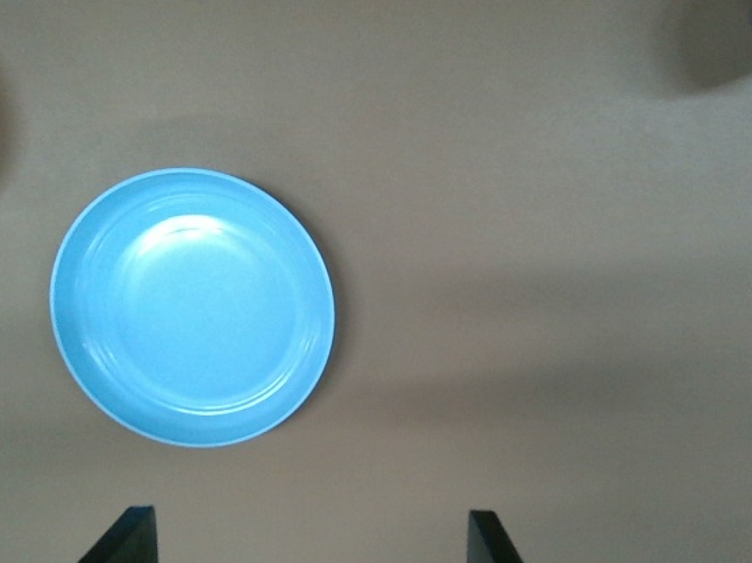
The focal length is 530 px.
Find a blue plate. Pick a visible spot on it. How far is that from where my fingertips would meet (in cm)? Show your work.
Where the fingertips would meet: at (317, 522), depth ≈ 16.4 cm
Blue plate: at (192, 294), depth ≈ 38.7 cm
Forward = object depth - fingertip depth = 38.7 - 16.4 = 22.3 cm
Right of the fingertips ≈ -10.6 cm
Down from the fingertips ≈ -8.6 cm
Straight-line distance = sqrt(forward^2 + right^2 + down^2) = sqrt(22.3^2 + (-10.6)^2 + (-8.6)^2) = 26.1 cm
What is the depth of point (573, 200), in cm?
37.8
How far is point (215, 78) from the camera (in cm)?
36.1
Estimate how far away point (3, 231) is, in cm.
38.3
